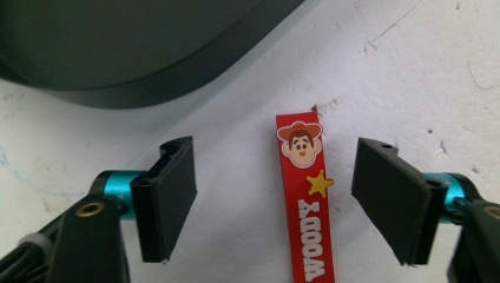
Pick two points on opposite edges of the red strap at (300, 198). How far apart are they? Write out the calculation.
Physical span ≈ 1.6 cm
Edges: (285, 200), (326, 196)
Apparent span = √((326 − 285)² + (200 − 196)²) = 41 px
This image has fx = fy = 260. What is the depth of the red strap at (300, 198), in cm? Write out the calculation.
Depth = focal length × physical span ÷ apparent span = 260 × 1.6 ÷ 41 = 10.1 cm
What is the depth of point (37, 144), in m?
0.114
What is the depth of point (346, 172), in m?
0.112
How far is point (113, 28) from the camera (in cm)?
11.8
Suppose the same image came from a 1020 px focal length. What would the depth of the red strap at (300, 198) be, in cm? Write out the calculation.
Depth = focal length × physical span ÷ apparent span = 1020 × 1.6 ÷ 41 = 39.8 cm
